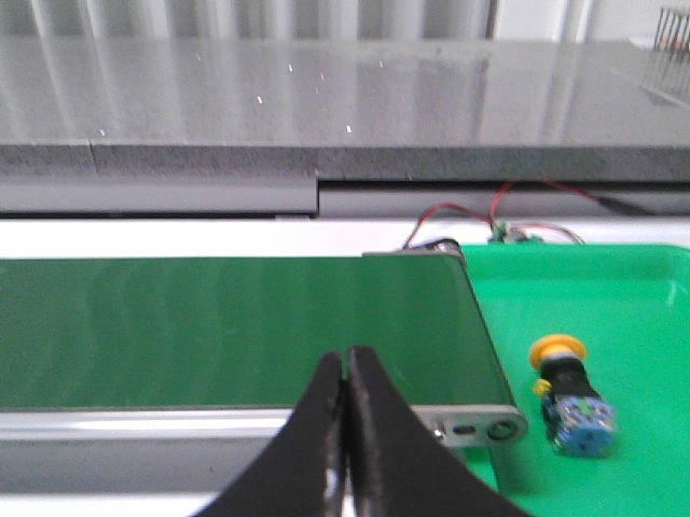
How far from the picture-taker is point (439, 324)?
0.34 m

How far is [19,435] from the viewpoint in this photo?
0.28 metres

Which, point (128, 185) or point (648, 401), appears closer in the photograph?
point (648, 401)

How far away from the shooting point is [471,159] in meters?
0.55

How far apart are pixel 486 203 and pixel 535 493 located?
34.5cm

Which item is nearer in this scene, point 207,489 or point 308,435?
point 308,435

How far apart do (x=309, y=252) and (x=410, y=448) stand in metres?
0.47

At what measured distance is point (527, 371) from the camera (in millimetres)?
398

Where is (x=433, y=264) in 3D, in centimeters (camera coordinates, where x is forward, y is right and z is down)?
(39.6, 6.9, 1.4)

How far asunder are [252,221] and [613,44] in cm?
80.5

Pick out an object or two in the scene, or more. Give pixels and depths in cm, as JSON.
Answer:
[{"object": "green conveyor belt", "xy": [228, 329], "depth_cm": 33.2}, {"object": "button", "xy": [568, 393], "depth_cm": 33.5}, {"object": "small circuit board", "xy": [500, 232], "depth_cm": 55.4}, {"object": "green tray", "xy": [625, 312], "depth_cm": 45.3}]

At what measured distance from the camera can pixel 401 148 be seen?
0.54 metres

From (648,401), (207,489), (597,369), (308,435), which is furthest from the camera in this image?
(597,369)

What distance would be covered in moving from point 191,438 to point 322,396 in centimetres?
22.1

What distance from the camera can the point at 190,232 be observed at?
1.881ft

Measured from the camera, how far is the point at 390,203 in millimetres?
592

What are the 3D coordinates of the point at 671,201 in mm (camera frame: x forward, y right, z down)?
(599, 368, -49)

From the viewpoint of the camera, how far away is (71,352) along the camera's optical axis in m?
0.31
